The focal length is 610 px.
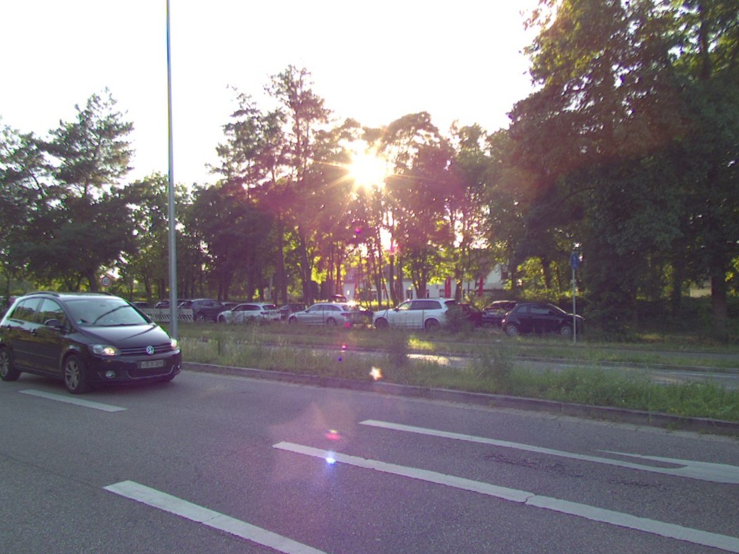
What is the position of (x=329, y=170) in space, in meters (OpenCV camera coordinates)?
(-3.03, -7.89, 46.30)

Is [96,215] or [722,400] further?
[96,215]

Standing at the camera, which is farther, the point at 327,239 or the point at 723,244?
the point at 327,239

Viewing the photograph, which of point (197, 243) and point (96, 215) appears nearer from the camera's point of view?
point (96, 215)

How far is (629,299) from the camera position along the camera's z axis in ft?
81.7

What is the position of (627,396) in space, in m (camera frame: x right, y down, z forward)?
(3.14, 1.42, 7.53)

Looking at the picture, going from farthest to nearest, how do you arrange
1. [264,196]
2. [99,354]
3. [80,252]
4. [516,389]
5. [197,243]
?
[197,243], [264,196], [80,252], [99,354], [516,389]

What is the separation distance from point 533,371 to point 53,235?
3990 cm

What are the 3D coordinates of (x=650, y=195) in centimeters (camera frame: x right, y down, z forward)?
(884, -250, 1962)

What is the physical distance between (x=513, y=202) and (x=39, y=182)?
31.8 m

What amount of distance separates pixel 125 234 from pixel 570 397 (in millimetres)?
34234

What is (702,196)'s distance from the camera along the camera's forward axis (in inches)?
841

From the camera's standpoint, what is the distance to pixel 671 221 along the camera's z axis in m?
19.9

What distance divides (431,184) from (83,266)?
24055mm

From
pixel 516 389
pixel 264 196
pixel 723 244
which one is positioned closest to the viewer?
pixel 516 389

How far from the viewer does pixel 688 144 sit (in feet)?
63.1

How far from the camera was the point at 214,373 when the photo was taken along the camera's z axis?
1161 centimetres

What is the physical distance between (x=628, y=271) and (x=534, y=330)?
14.2 feet

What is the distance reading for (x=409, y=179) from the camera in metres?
48.2

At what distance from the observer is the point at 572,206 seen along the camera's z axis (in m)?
28.6

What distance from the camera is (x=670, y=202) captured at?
64.1 feet

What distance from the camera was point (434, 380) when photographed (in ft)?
29.8

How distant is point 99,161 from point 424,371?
110ft
